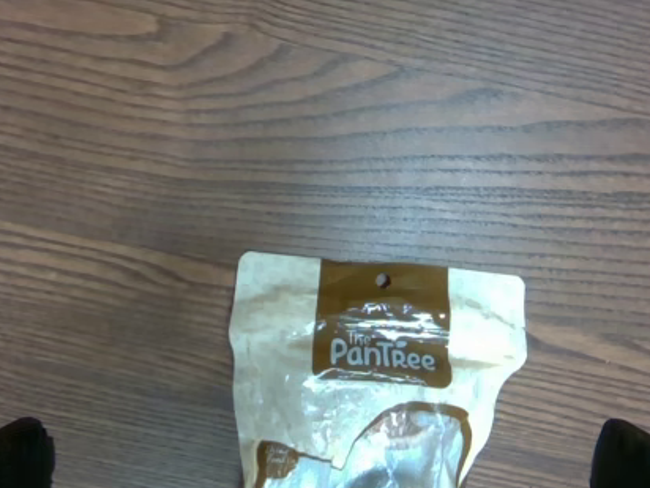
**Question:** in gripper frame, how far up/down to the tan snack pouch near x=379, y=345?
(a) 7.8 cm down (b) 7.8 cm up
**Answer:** a

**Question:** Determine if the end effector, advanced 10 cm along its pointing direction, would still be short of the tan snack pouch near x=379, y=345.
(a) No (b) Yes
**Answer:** b

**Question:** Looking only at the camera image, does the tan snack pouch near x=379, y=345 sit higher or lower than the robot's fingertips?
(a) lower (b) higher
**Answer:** b

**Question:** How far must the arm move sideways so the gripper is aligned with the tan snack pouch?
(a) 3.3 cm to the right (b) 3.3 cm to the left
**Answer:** a

